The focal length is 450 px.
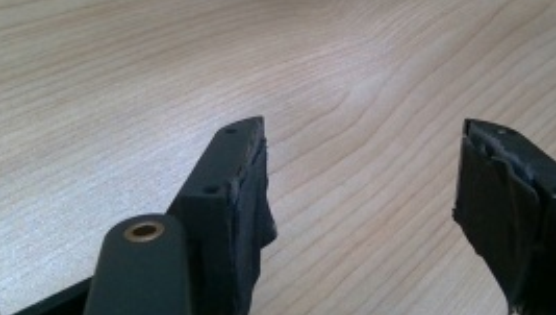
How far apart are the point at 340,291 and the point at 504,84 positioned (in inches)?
5.49

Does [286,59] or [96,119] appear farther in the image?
[286,59]

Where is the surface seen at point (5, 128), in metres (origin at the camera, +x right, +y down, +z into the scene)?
(-0.084, -0.009, 0.148)

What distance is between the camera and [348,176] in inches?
6.88

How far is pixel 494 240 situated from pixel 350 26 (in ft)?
0.462

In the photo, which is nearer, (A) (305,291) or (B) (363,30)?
(A) (305,291)

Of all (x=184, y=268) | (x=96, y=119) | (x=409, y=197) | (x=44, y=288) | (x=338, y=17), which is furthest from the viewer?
(x=338, y=17)

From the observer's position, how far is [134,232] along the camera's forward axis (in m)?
0.075

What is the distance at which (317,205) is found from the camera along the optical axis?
0.548 feet

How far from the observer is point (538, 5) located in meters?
0.252

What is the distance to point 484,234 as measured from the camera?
0.299ft

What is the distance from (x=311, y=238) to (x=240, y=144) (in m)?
0.077

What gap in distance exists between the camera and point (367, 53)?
0.200 meters

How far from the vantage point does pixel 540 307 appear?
0.076 meters

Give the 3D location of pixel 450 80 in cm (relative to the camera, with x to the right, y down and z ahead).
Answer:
(8.3, -3.7, 20.9)

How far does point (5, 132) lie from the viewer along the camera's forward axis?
0.147 metres

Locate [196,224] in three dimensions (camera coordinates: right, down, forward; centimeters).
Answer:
(-1.3, 1.1, 7.7)

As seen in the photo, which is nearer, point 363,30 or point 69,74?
point 69,74

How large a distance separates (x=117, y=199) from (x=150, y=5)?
0.078m

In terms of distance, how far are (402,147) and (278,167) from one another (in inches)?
2.22

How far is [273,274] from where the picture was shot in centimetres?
15.3

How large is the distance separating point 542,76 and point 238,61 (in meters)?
0.165

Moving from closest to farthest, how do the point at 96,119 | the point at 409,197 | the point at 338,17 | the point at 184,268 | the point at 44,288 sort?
1. the point at 184,268
2. the point at 44,288
3. the point at 96,119
4. the point at 409,197
5. the point at 338,17
